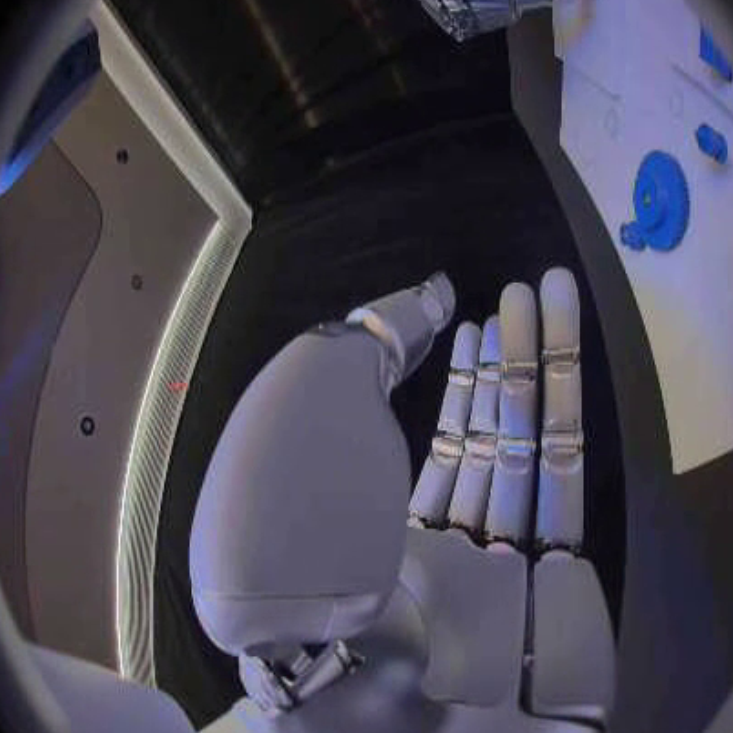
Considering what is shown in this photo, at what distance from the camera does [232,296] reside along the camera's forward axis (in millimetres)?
1456

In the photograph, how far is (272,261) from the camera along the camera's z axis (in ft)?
4.332

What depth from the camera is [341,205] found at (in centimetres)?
117.2

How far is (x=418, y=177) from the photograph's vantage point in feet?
3.152

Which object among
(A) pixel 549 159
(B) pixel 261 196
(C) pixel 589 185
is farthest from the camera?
(B) pixel 261 196

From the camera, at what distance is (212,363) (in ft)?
4.298

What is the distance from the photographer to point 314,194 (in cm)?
137.4

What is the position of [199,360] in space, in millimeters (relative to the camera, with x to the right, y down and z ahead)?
(-1107, -47, 1432)

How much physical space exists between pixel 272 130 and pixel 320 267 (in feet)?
2.783

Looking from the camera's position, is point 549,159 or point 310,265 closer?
point 549,159

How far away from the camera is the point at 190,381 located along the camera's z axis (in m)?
1.407

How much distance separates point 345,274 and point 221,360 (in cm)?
83.4

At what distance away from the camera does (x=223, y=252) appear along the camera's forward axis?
60.39 inches

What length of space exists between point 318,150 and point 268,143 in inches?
12.62

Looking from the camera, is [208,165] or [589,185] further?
[208,165]

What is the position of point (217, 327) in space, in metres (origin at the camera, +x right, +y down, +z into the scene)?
(-0.954, -0.208, 1.424)

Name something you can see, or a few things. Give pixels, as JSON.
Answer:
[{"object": "round blue gear", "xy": [659, 199]}]

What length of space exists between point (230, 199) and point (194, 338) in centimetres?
80.5
